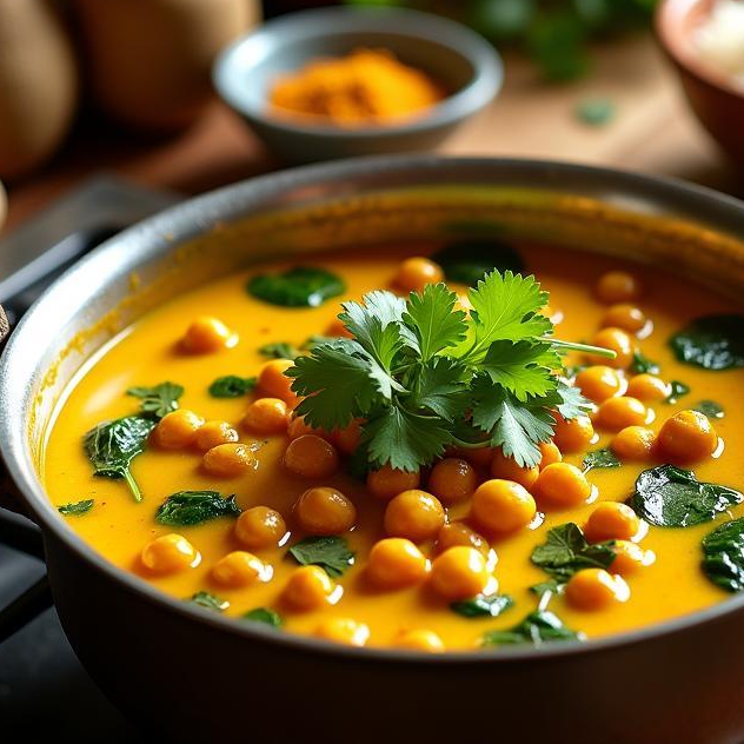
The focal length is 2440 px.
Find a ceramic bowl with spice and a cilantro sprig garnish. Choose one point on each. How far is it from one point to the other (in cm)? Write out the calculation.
Ceramic bowl with spice: pixel (357, 82), depth ≈ 88.6 cm
Cilantro sprig garnish: pixel (443, 372), depth ≈ 62.2 cm
Difference across the image ≈ 10.8 cm
Depth difference = 88.6 - 62.2 = 26.4 cm
Distance = √(difference across the image² + depth difference²) = √(10.8² + 26.4²) = 28.5 cm
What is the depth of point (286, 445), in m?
0.65
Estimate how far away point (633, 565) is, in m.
0.61
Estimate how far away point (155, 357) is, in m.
0.69
